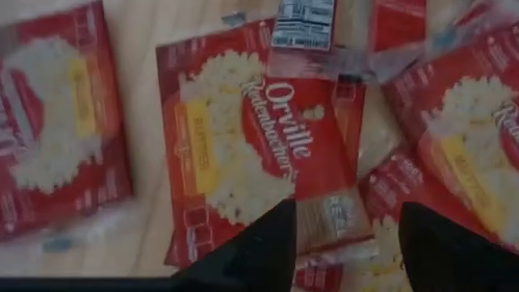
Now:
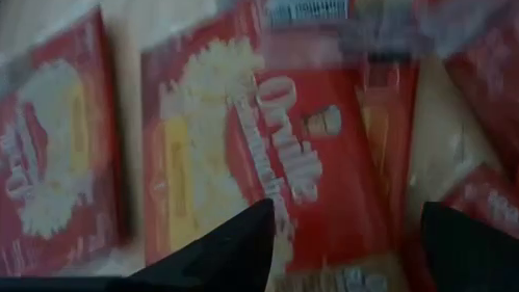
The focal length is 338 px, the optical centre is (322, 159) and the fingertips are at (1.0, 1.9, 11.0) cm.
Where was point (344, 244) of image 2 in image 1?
[327, 183]
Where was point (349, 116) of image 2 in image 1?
[330, 112]
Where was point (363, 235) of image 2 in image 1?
[339, 178]
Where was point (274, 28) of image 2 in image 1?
[277, 50]
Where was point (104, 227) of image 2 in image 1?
[114, 180]
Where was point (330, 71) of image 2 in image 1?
[317, 83]
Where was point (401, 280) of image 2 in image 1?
[360, 202]
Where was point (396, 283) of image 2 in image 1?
[358, 204]
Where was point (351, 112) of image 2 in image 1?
[330, 110]
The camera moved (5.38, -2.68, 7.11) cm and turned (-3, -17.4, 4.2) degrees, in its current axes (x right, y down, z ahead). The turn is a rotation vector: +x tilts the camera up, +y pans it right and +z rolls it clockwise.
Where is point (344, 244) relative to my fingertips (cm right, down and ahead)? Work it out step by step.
In image 1: (327, 183)
Lens distortion: small
Corrected for the turn = (327, 183) rotated by (3, 17.4, -4.2) degrees = (434, 162)
Shift in x = 434 - 344 = 90 px
Pixels from centre = 434 - 322 = 112 px
Depth = (focal length * move right - pixels from centre * move ahead) / shift = (338 * 5.38 - 112 * 7.11) / 90 = (1818.44 - 796.32) / 90 = 1022.12 / 90 = 11.4 cm
Right of the camera = (x - centre x) * depth / focal length = (344 - 322) * 11.4 / 338 = 0.7 cm
Down from the camera = (y - centre y) * depth / focal length = (244 - 159) * 11.4 / 338 = 2.9 cm
From the fingertips = (right, down, depth) - fingertips = (0.7, 2.9, 11.4) - (1.0, 1.9, 11.0) = (-0.3, 1.0, 0.4) cm
Is that point where the fingertips would close? maybe
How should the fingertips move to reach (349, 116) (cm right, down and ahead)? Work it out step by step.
In image 1: (330, 112)
Lens distortion: small
Corrected for the turn = (330, 112) rotated by (3, 17.4, -4.2) degrees = (433, 86)
Shift in x = 433 - 349 = 84 px
Pixels from centre = 433 - 322 = 111 px
Depth = (focal length * move right - pixels from centre * move ahead) / shift = (338 * 5.38 - 111 * 7.11) / 84 = (1818.44 - 789.21) / 84 = 1029.23 / 84 = 12.3 cm
Right of the camera = (x - centre x) * depth / focal length = (349 - 322) * 12.3 / 338 = 1.0 cm
Down from the camera = (y - centre y) * depth / focal length = (116 - 159) * 12.3 / 338 = -1.6 cm
From the fingertips = (right, down, depth) - fingertips = (1.0, -1.6, 12.3) - (1.0, 1.9, 11.0) = (0.0, -3.5, 1.3) cm
Is that point where the fingertips would close? no
